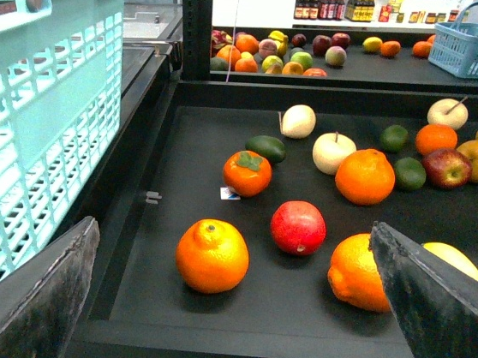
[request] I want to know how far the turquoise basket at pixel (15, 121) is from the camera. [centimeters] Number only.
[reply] 23.8
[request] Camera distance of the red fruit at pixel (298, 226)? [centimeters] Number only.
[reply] 50.9
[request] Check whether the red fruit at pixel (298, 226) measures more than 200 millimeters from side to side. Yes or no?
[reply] no
